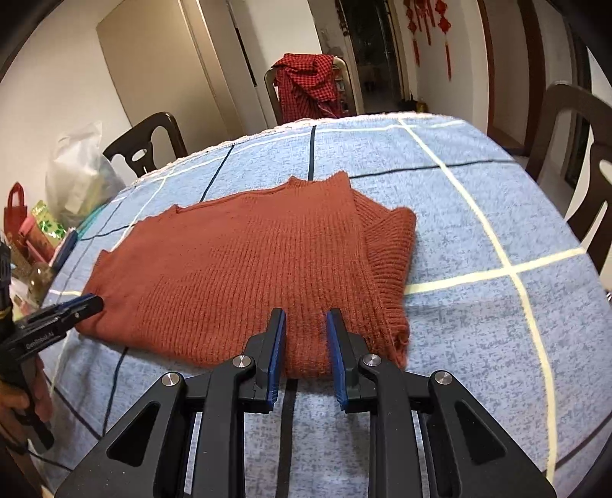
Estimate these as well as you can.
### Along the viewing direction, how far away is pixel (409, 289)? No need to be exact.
Its depth is about 15 cm.

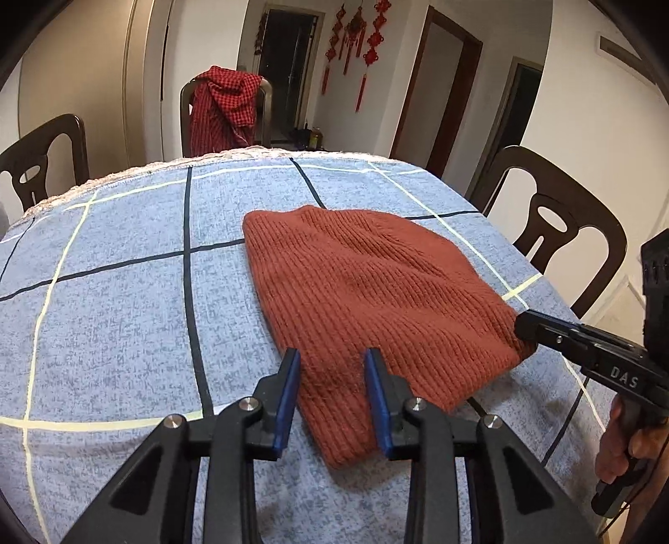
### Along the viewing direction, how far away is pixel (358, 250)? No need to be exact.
Its depth is about 20 cm.

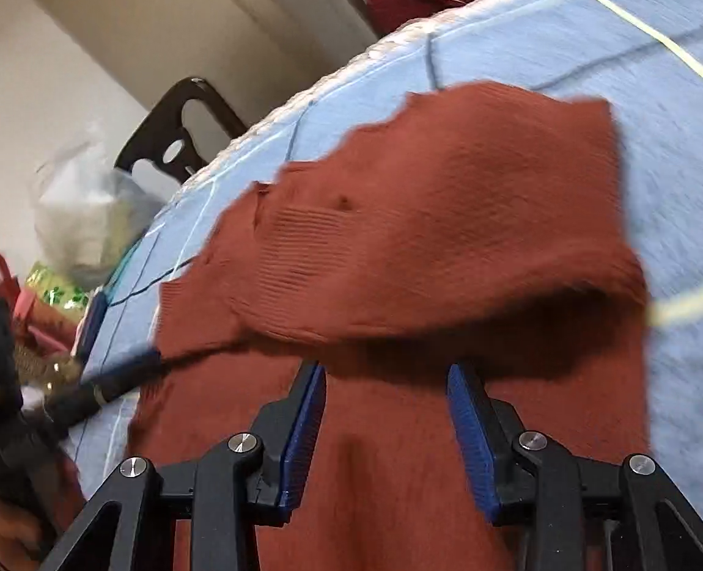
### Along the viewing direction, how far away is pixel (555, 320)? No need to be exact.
Its depth is about 10 cm.

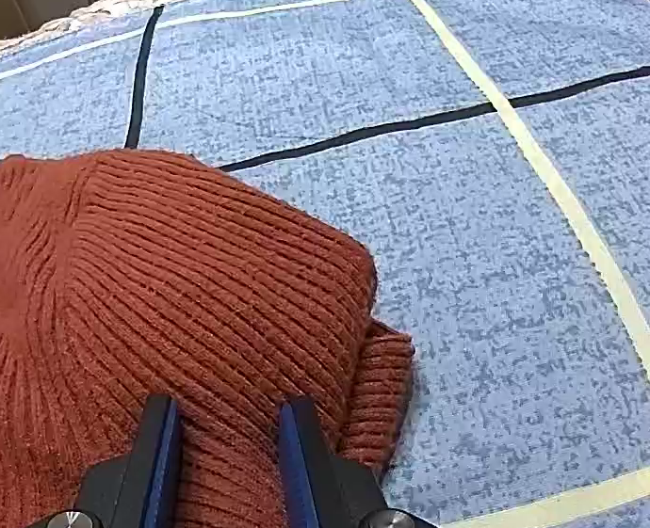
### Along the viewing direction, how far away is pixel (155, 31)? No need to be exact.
Its depth is about 33 cm.

